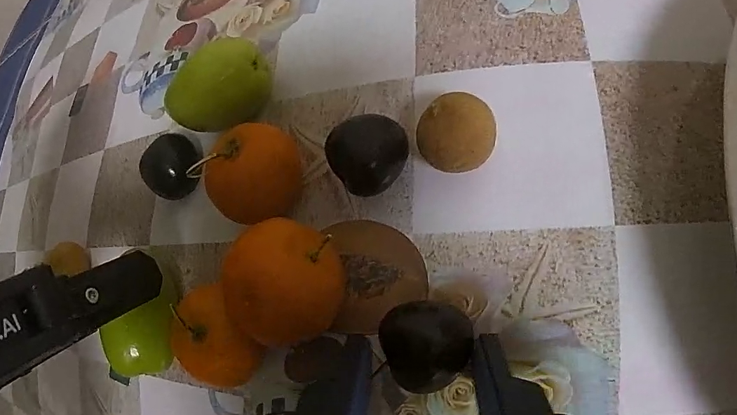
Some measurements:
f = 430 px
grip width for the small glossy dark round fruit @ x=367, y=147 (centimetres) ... 2.6
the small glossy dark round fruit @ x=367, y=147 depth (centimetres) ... 13.0
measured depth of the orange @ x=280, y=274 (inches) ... 4.6
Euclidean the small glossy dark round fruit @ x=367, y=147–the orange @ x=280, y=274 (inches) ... 1.8
